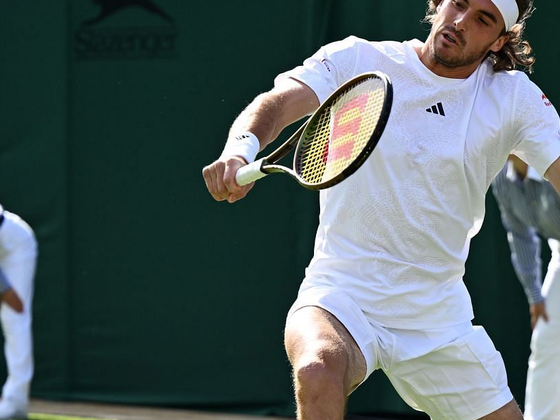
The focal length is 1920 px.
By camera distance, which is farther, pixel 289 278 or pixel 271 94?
pixel 289 278

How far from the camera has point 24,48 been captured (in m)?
16.2

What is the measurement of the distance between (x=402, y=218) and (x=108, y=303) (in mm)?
9765

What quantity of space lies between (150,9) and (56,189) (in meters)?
1.69

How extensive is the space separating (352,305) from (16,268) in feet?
27.1

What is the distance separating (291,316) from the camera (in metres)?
6.01

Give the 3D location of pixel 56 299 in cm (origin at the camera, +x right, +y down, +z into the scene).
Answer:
(-183, 74, 1585)

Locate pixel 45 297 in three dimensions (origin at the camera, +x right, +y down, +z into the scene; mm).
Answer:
(-1927, 721, 15907)

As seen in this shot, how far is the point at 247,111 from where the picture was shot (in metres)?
5.98

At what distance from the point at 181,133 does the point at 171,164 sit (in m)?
0.26

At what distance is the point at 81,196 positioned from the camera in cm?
1579

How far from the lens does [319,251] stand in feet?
20.4

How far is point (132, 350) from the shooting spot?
15501mm

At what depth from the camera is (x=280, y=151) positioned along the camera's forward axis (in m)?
6.17

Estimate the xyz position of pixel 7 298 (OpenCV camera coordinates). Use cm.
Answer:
(-193, 63, 1371)

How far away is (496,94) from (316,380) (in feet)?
3.98

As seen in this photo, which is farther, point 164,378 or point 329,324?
point 164,378

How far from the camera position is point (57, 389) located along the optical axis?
52.0 feet

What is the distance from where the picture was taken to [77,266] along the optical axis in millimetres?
15770

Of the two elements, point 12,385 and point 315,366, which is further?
point 12,385

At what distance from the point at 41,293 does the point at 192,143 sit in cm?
193
